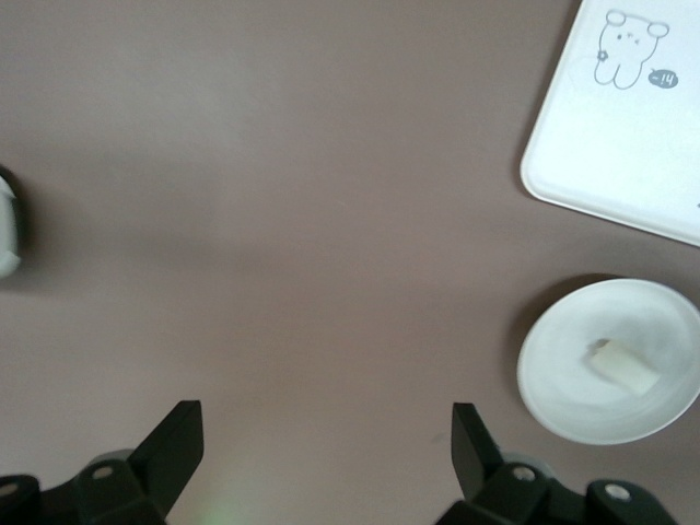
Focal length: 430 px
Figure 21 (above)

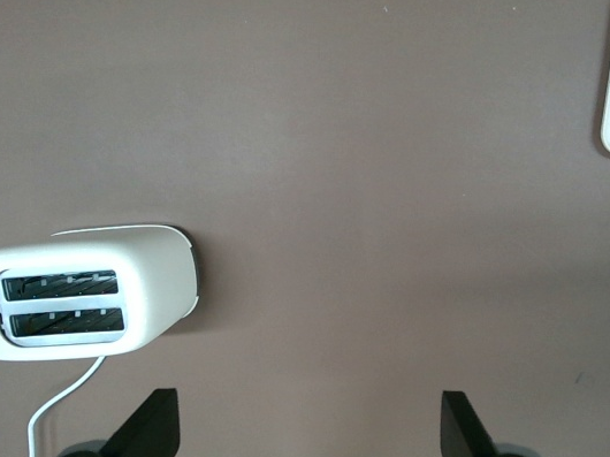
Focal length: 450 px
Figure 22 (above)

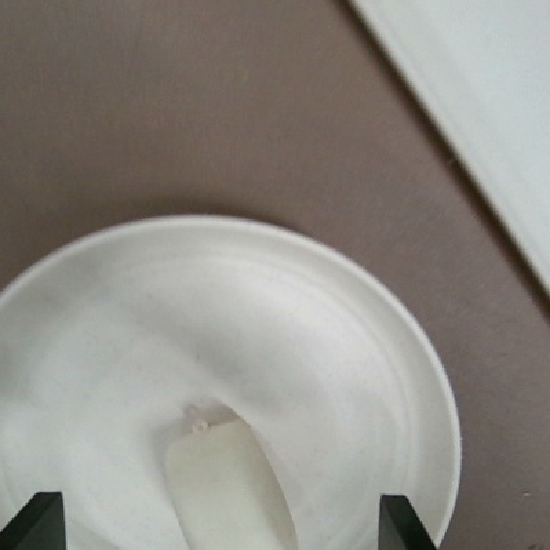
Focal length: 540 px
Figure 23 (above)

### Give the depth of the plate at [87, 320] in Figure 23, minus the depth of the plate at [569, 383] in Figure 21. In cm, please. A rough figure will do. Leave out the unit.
-29

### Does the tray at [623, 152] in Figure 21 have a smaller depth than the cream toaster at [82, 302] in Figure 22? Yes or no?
yes

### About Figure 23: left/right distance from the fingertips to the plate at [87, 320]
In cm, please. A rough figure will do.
5 left

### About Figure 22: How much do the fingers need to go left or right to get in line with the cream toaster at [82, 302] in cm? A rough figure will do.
27 left

